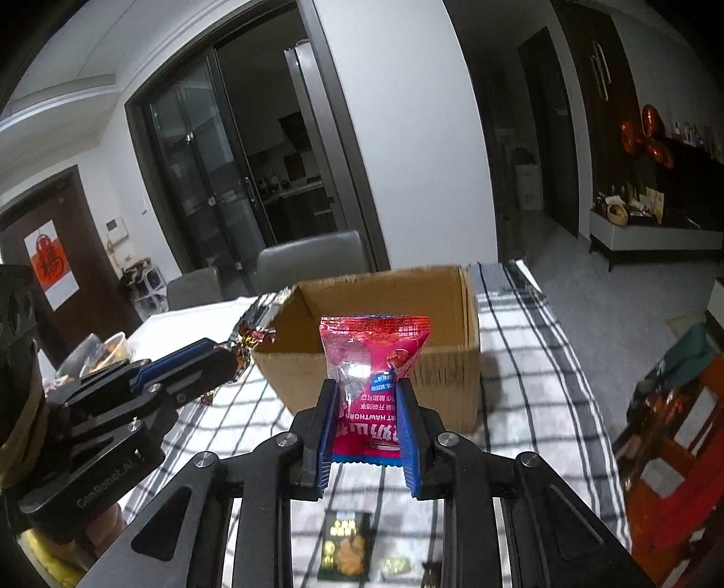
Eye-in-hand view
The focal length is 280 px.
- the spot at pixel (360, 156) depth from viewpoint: 120cm.
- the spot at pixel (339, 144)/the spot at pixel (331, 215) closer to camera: The spot at pixel (339, 144).
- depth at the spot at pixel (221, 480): 6cm.
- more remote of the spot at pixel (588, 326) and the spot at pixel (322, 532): The spot at pixel (588, 326).
